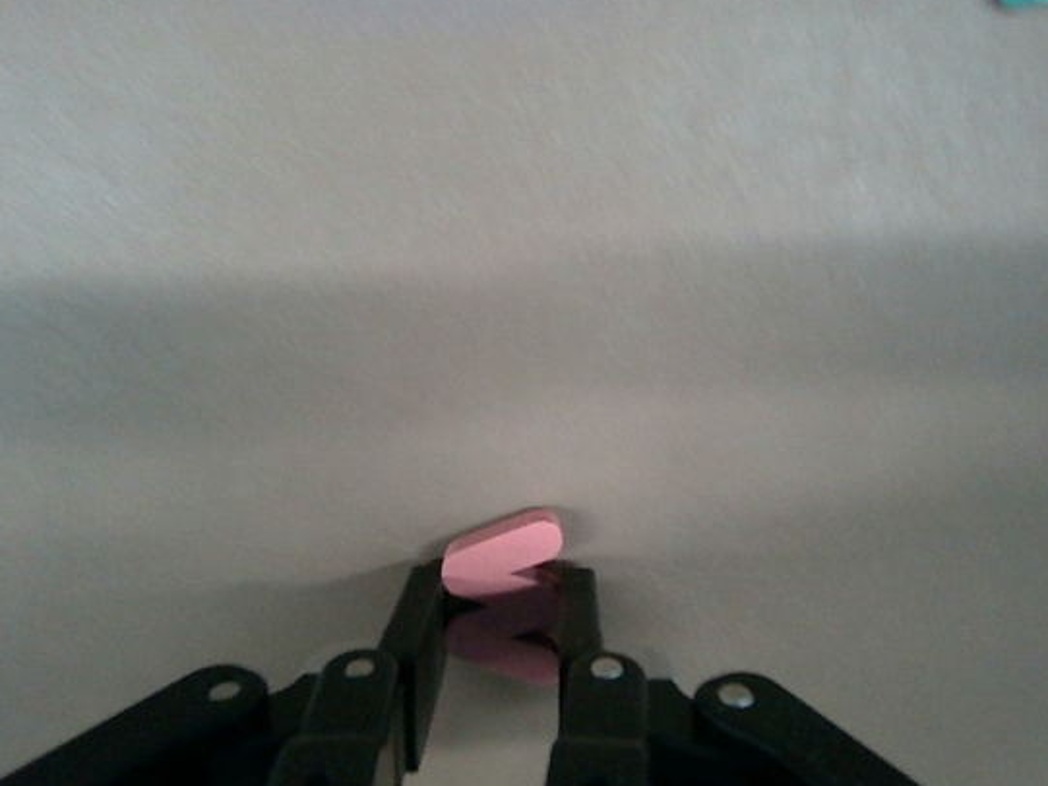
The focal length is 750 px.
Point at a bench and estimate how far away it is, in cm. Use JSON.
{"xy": [504, 171], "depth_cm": 14.7}
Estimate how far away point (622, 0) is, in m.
0.14
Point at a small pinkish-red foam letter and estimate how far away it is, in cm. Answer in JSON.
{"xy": [504, 550], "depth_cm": 14.9}
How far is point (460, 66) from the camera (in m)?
0.14
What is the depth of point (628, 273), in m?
0.15
